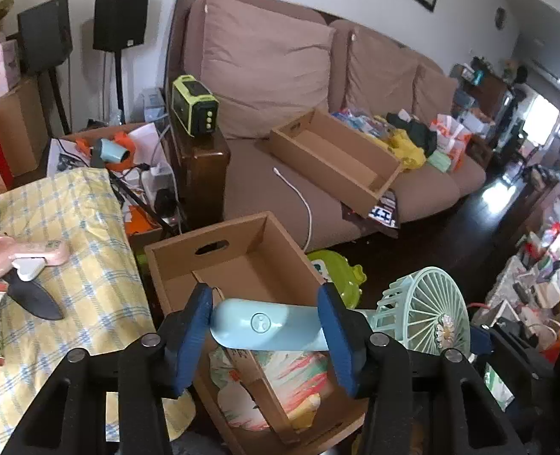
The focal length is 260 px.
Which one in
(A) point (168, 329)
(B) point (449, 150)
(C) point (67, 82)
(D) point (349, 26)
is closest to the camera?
(A) point (168, 329)

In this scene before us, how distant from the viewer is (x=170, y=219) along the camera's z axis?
568 millimetres

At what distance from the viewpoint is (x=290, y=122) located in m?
0.780

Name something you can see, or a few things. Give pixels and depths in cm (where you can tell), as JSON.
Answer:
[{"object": "yellow checked cloth", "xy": [87, 289], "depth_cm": 22.0}, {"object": "pink fan", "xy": [19, 257]}, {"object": "colourful packet", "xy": [288, 377], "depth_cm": 38.4}, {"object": "sofa", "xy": [266, 186], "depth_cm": 68.7}, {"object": "box", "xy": [240, 271], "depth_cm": 51.7}, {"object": "light-blue handle", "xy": [262, 324], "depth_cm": 11.1}]

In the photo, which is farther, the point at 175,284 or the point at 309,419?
the point at 175,284

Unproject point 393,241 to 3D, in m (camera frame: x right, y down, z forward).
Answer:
(0.597, 0.075, 1.295)

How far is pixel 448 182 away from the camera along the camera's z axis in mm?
1070

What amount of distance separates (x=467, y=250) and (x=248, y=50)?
1716mm

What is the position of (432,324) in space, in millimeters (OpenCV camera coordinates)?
(80, 51, 115)

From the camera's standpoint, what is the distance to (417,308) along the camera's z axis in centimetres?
11.5

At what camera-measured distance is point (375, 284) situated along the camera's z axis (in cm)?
107.8

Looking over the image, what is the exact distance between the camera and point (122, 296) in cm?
23.1

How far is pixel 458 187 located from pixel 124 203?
1.416 metres

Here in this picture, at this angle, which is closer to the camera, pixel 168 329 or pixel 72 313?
pixel 168 329

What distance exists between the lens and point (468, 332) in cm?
13.4

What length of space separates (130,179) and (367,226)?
685mm

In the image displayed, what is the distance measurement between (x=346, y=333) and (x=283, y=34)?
96.8 cm

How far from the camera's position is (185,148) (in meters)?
0.464
